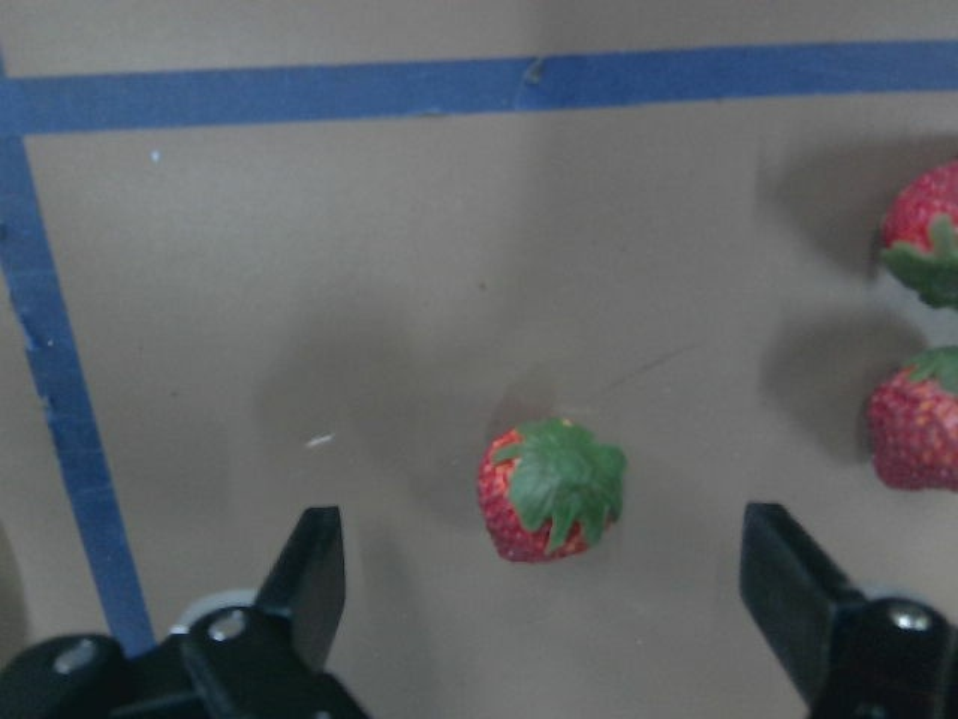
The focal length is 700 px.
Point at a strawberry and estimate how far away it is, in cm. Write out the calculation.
Location: (550, 483)
Edges: (478, 489), (621, 489)
Span in the image = 621 - 478 = 143 px
Physical span ≈ 3.0 cm
Depth = focal length × physical span / span in the image = 700 × 3.0 / 143 = 14.7 cm
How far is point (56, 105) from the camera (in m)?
0.125
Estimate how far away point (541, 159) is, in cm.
14.1
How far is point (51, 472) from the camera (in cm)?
15.0
